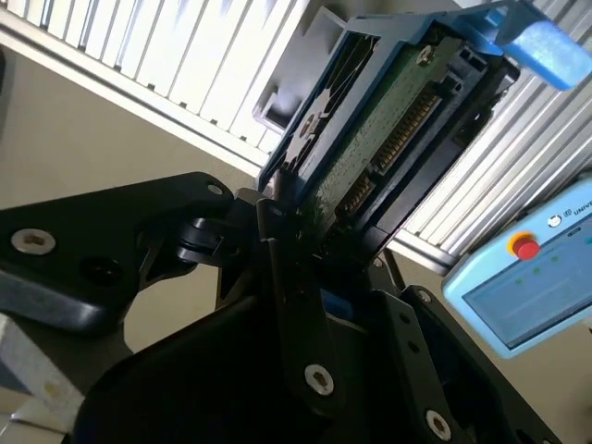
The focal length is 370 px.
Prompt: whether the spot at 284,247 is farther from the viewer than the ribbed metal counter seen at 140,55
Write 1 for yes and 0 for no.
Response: 0

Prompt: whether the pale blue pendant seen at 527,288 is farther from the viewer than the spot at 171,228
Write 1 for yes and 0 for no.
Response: 1

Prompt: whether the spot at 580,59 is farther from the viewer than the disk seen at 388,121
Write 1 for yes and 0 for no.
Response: 0

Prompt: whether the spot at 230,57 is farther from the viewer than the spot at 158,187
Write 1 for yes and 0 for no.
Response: 1

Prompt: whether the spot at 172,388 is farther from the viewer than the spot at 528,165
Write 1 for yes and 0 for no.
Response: 0

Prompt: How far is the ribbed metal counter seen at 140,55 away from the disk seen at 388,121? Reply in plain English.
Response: Approximately 40.2 cm.

